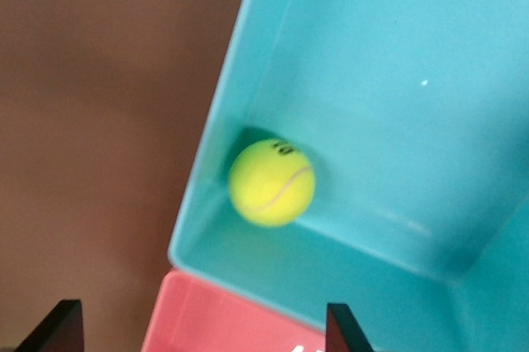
Not the length, the width: how wide is the yellow-green tennis ball?
(1) 3 centimeters
(2) 7 centimeters
(3) 2 centimeters
(4) 1 centimeter
(2)

So how far away from us is the yellow-green tennis ball in this picture?
(1) 20 centimeters
(2) 29 centimeters
(2)

Depth reading at the blue bin?
(1) 63 centimeters
(2) 6 centimeters
(3) 29 centimeters
(4) 13 centimeters
(3)

